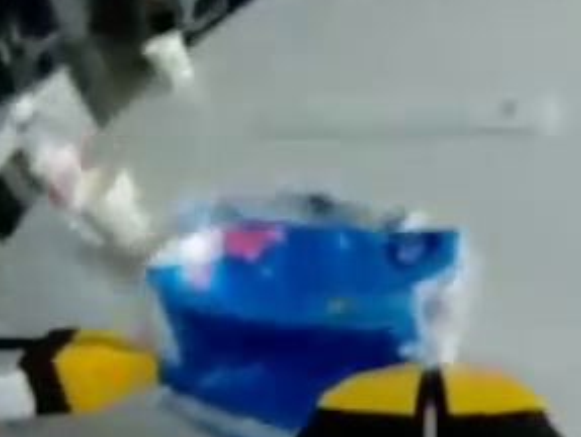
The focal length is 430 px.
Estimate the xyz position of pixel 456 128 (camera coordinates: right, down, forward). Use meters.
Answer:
(0.138, -0.076, 0.338)

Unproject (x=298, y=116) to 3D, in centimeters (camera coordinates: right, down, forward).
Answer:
(0.7, -11.0, 46.2)

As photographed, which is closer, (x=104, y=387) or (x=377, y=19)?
(x=104, y=387)

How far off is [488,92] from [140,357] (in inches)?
13.97

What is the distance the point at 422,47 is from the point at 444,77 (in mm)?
89

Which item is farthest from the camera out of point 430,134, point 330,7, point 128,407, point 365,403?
point 330,7

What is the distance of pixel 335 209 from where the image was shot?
32.4 cm

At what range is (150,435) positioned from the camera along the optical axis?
263 mm

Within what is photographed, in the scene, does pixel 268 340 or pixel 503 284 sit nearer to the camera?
pixel 268 340

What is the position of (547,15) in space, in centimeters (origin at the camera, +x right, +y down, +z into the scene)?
(30.2, -25.2, 41.5)

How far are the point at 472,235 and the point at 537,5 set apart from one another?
394 mm

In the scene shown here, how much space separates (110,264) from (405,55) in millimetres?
403

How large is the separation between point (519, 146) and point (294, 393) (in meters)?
0.26

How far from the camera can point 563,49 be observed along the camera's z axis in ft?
1.16

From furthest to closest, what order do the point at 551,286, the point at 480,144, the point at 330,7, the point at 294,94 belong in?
the point at 330,7
the point at 294,94
the point at 480,144
the point at 551,286

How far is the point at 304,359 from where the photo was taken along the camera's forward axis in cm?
14.9

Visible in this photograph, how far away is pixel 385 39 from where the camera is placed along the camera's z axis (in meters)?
0.52

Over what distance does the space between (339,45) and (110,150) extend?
39.4 cm

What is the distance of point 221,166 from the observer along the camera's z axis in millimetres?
453

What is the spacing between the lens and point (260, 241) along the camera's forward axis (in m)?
0.19

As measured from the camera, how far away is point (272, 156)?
42.5cm

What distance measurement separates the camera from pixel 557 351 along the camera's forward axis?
0.18 m

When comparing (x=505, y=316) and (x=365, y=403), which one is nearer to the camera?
(x=365, y=403)
